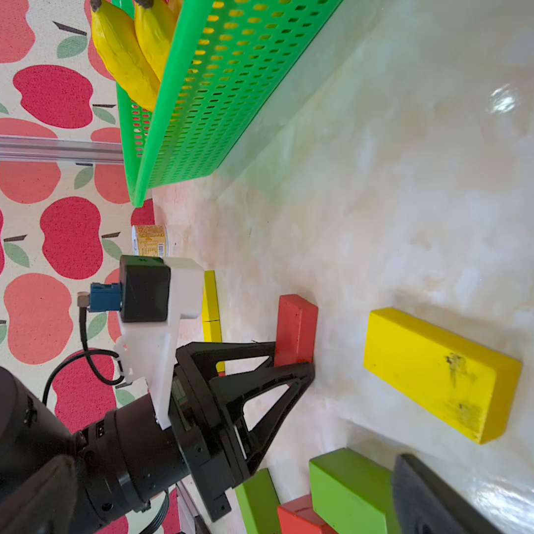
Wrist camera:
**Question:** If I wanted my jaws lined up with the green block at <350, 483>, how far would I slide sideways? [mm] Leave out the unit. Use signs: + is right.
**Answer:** 65

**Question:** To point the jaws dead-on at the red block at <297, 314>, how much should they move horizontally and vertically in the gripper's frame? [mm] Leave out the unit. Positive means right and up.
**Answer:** [47, -32]

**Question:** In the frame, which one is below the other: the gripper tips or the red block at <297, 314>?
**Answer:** the gripper tips

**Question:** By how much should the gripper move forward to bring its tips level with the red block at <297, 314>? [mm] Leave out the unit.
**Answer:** 138

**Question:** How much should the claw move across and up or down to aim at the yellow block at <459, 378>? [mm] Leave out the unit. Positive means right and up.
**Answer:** [89, 0]

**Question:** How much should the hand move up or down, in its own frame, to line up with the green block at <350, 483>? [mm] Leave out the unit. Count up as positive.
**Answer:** -81

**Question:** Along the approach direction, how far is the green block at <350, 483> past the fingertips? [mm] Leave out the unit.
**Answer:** 54

